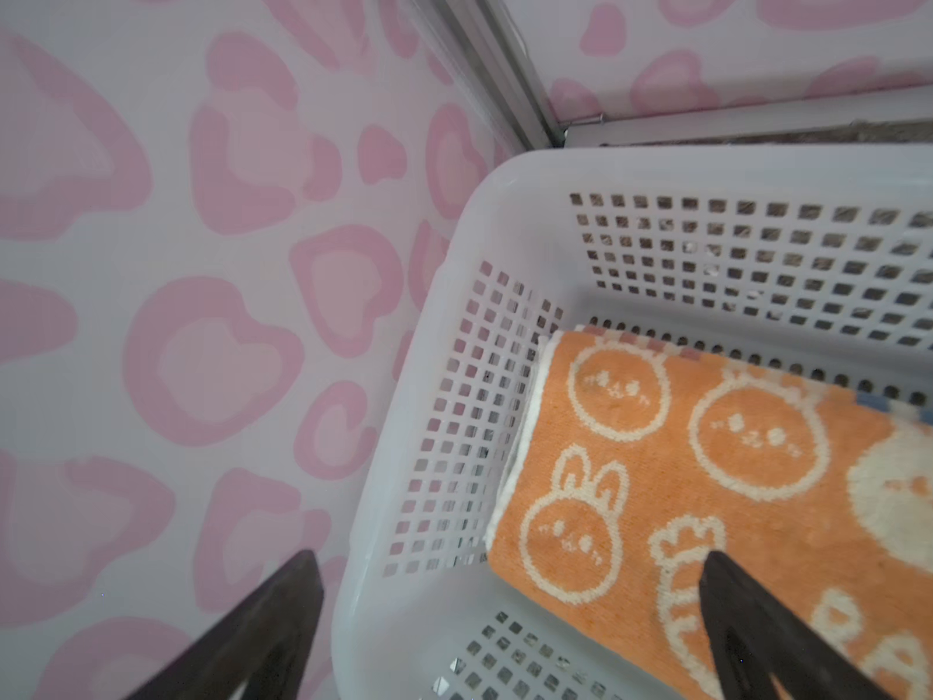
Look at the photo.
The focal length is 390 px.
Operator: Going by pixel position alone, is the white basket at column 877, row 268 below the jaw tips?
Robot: no
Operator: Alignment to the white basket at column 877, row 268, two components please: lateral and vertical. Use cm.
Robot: 14.6 cm right, then 4.6 cm up
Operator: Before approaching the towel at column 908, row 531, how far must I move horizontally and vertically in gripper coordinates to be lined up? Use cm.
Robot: 14.7 cm right, then 3.1 cm down
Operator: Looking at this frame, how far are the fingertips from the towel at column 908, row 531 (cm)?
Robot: 15.5 cm
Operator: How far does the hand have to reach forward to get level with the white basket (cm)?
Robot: 8.6 cm
